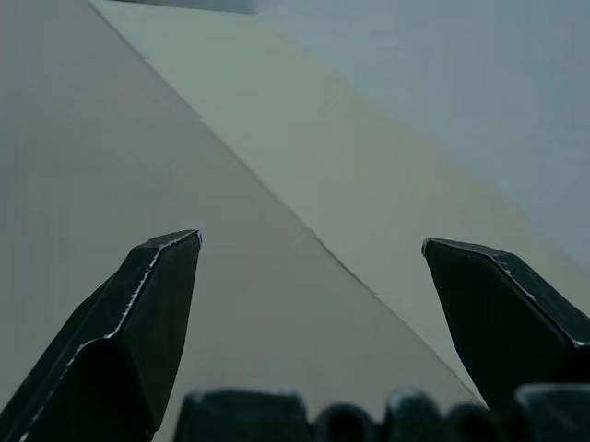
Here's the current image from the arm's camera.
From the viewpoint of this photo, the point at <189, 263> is 9 centimeters away.
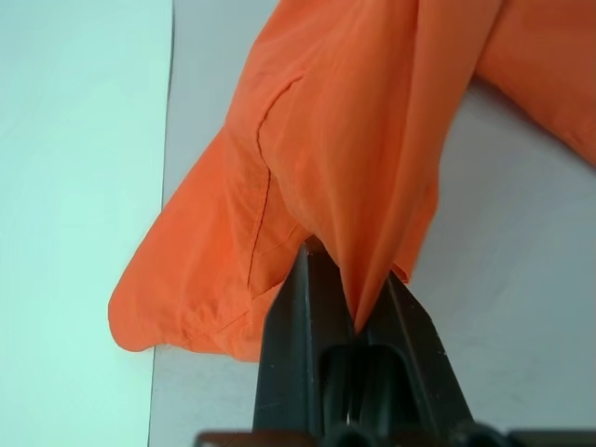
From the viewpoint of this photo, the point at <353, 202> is 7 centimeters away.
